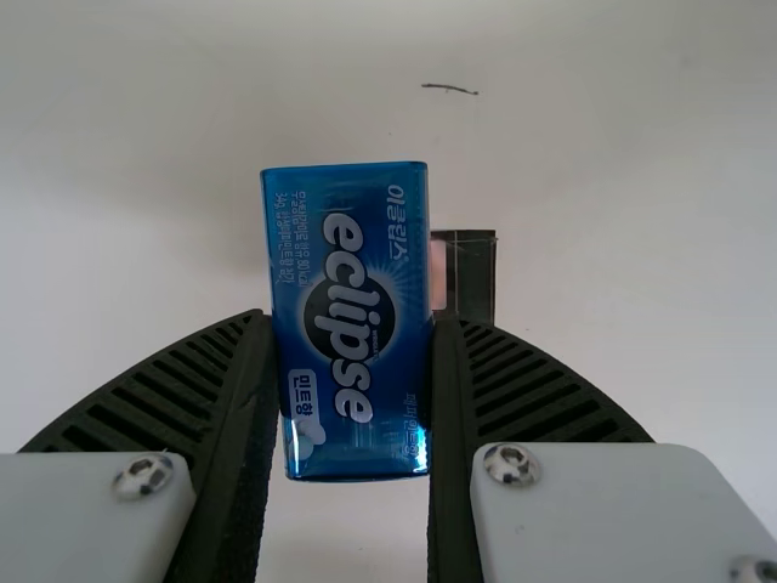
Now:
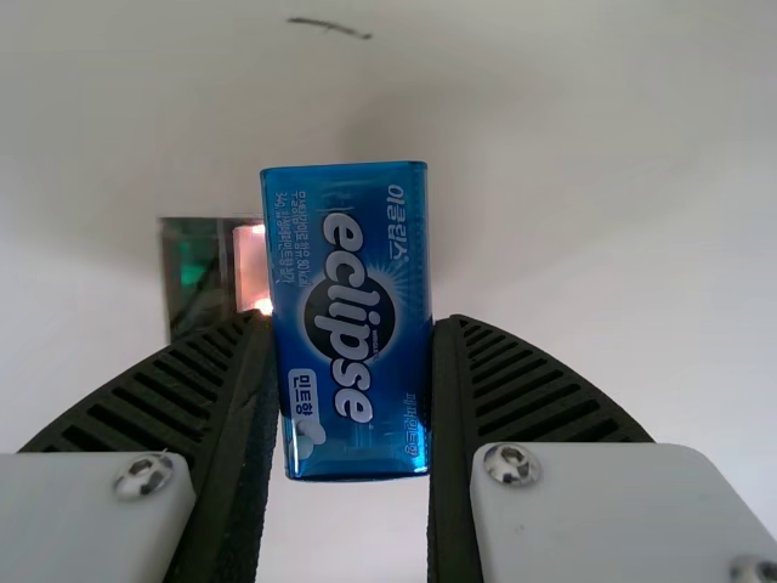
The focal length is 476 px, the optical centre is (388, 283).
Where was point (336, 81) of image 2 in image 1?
[448, 131]
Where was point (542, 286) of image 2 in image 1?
[609, 275]
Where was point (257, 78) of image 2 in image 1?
[392, 132]
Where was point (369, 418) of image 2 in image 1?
moved
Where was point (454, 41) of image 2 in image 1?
[532, 97]
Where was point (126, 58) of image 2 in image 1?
[301, 125]
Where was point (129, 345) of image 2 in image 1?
hidden
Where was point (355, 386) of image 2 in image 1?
moved
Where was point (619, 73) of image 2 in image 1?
[656, 110]
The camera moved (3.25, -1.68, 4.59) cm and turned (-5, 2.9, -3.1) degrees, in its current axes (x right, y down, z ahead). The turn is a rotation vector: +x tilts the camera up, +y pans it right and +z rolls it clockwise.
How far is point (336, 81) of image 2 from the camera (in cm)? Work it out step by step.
In image 1: (448, 131)
Lens distortion: small
Corrected for the turn = (448, 131) rotated by (5, -2.9, 3.1) degrees = (435, 88)
Shift in x = 435 - 336 = 99 px
Pixels from centre = 435 - 388 = 47 px
Depth = (focal length × move right - pixels from centre × move ahead) / shift = (476 × 3.25 - 47 × 4.59) / 99 = (1547 - 215.73) / 99 = 1331.27 / 99 = 13.4 cm
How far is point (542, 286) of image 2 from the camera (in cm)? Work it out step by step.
In image 1: (609, 275)
Lens distortion: small
Corrected for the turn = (609, 275) rotated by (5, -2.9, 3.1) degrees = (582, 245)
Shift in y = 245 - 286 = -41 px
Pixels from centre = 245 - 283 = -38 px
Depth = (focal length × move down - pixels from centre × move ahead) / shift = (476 × (-1.68) - (-38) × 4.59) / (-41) = (-799.68 - (-174.42)) / (-41) = -625.26 / (-41) = 15.3 cm
